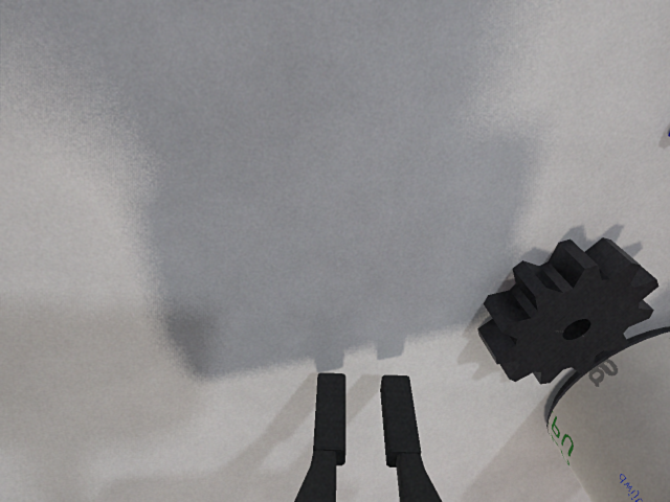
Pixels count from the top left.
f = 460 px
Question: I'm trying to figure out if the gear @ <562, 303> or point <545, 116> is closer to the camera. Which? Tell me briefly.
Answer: Point <545, 116> sits closer.

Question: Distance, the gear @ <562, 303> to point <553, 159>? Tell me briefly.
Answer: Close to 4.0cm.

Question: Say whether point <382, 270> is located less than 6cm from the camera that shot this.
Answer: no

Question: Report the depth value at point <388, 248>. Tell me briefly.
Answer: Roughly 11.5cm from the viewpoint.

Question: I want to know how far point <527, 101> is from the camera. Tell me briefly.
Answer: Depth: 9.9cm.

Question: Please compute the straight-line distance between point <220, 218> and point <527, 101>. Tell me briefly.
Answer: They're about 7.0cm apart.

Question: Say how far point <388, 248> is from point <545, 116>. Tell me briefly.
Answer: ~4.6cm

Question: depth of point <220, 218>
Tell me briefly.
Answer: Estimated at 10.0cm.

